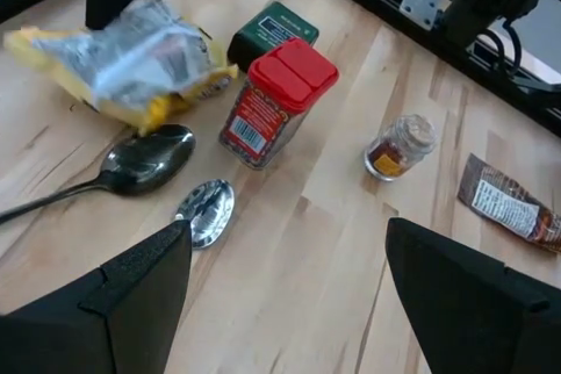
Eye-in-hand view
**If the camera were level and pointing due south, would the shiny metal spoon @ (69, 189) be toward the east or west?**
East

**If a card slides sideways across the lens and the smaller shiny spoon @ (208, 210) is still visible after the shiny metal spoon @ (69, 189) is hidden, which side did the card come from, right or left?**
Left

